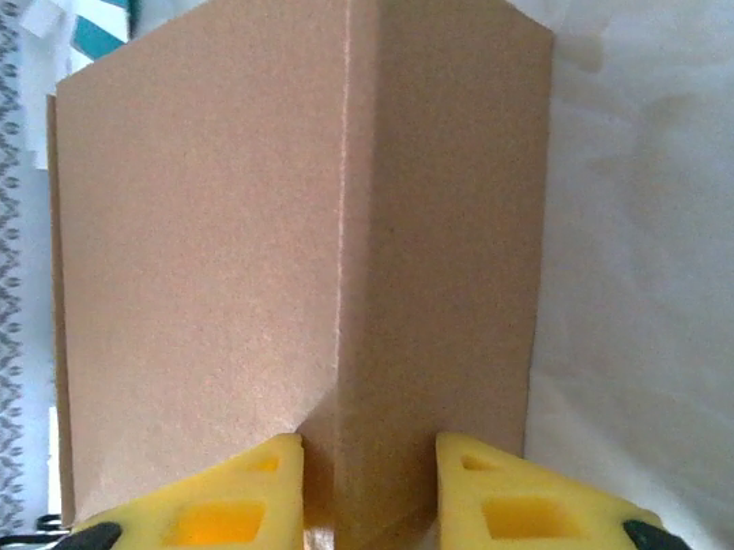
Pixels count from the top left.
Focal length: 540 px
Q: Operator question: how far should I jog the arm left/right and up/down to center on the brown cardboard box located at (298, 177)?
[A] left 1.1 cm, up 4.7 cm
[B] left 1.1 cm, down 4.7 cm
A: [A]
